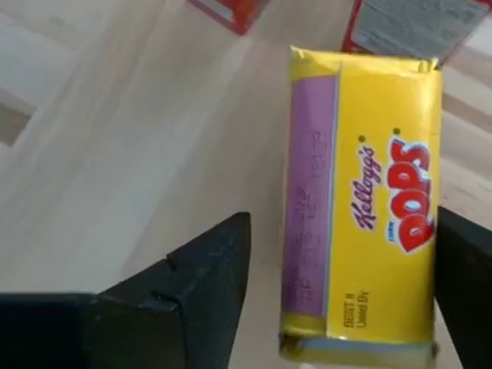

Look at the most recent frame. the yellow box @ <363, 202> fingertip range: 24 mm
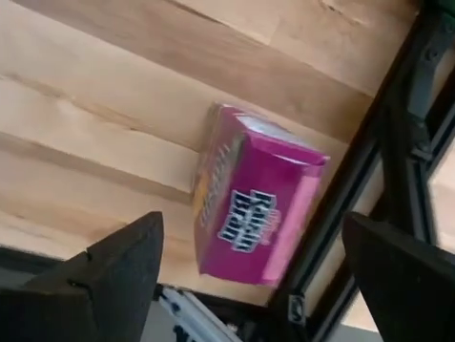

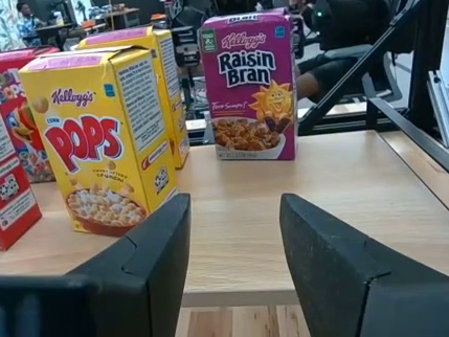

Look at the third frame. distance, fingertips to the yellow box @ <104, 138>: 125 mm
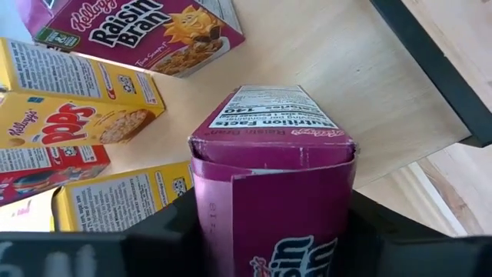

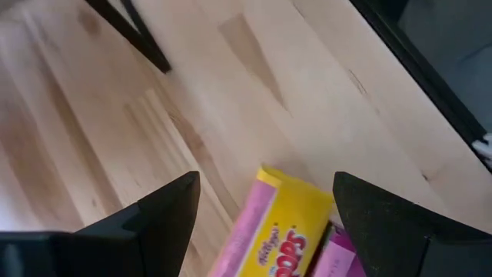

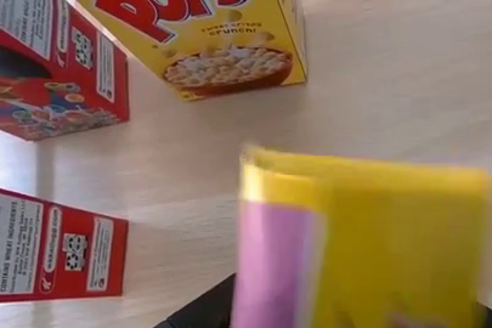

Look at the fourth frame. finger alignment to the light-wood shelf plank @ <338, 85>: 53 mm right, 33 mm up
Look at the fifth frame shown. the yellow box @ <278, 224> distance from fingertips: 23 mm
